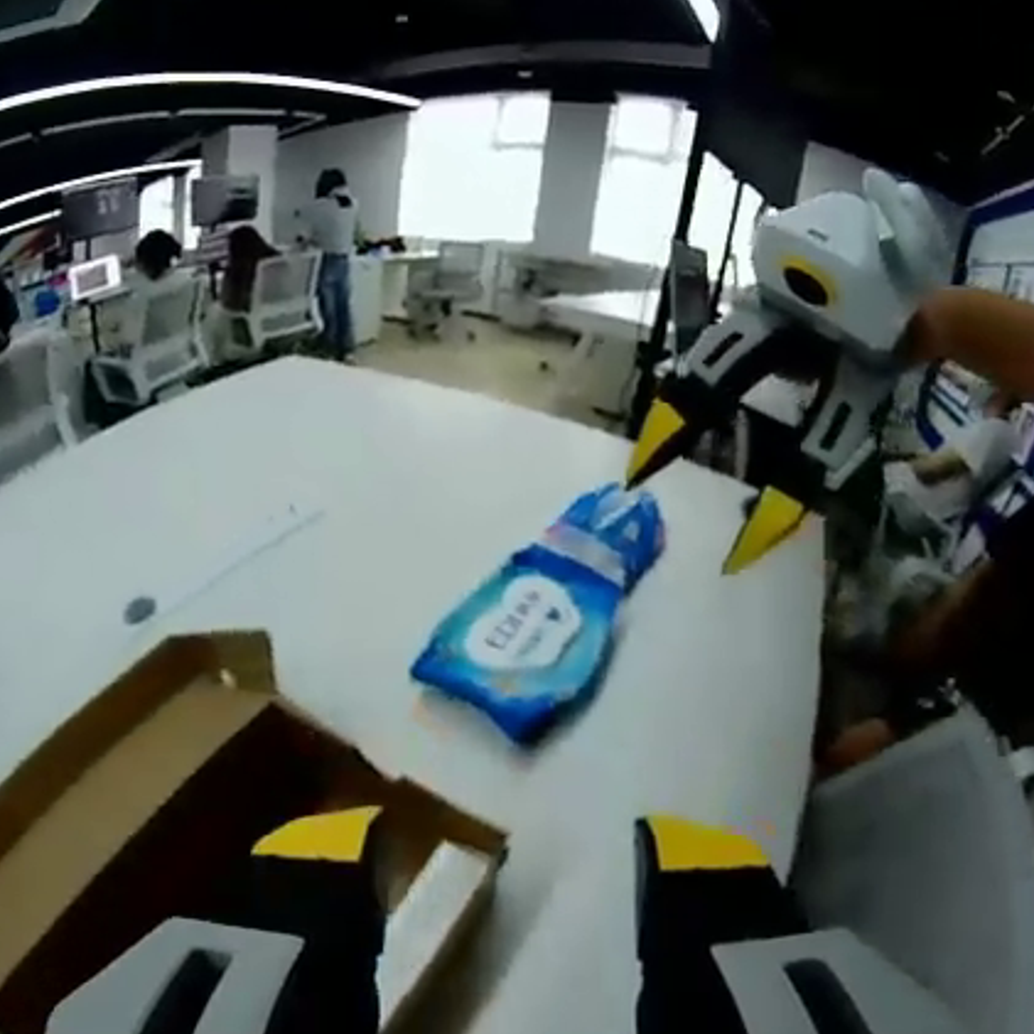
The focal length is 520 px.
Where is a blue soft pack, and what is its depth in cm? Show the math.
Location: (521, 649)
Edges: (469, 598), (596, 677)
Span in pixels = √((596 - 469)² + (677 - 598)²) = 150 px
Actual span ≈ 12.2 cm
Distance = focal length · actual span / span in pixels = 520 · 12.2 / 150 = 42.3 cm
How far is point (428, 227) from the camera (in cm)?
424.6
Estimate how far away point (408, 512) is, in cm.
59.8
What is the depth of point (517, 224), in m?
4.011
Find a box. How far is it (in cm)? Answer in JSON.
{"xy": [111, 833], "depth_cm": 19.2}
